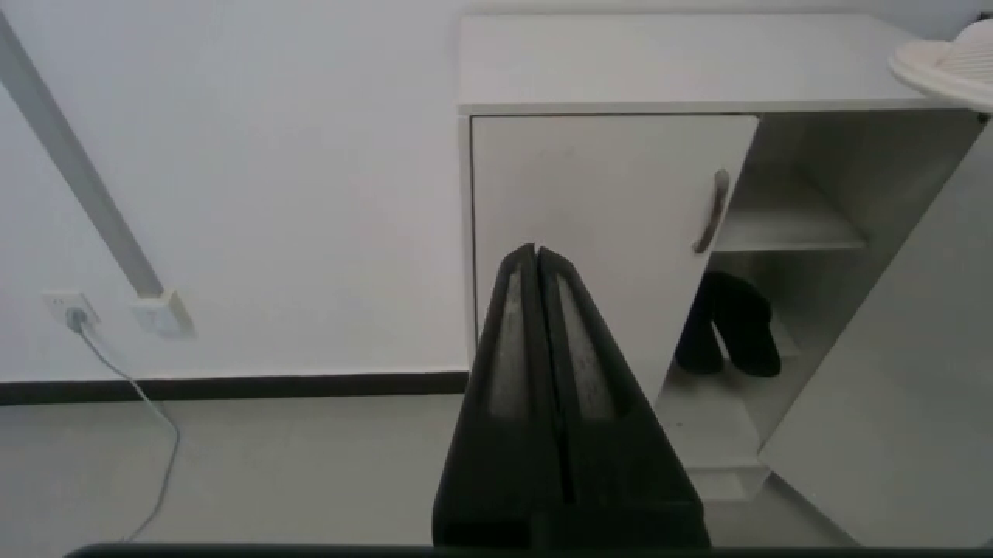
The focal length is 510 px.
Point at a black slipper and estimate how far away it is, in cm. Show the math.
Position in the image: (742, 310)
Opposite edges: (719, 330), (770, 317)
Apparent span = √((770 − 719)² + (330 − 317)²) = 53 px
True span ≈ 7.6 cm
Depth = focal length × true span / apparent span = 510 × 7.6 / 53 = 73.1 cm
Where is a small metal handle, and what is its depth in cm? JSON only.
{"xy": [722, 179], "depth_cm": 42.2}
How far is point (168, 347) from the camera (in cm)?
91.6
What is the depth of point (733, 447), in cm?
81.5
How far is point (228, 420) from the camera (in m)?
0.978
